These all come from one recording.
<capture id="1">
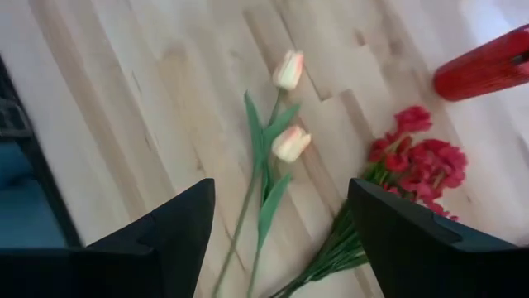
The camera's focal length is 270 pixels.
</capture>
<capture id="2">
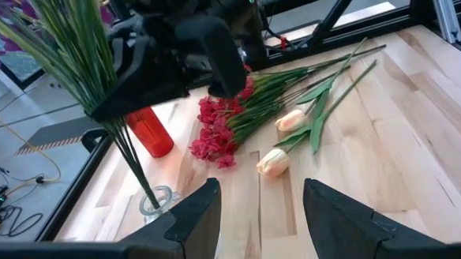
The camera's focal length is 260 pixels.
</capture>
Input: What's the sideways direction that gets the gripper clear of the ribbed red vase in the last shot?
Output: right
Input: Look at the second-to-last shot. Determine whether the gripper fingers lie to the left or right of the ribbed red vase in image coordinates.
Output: left
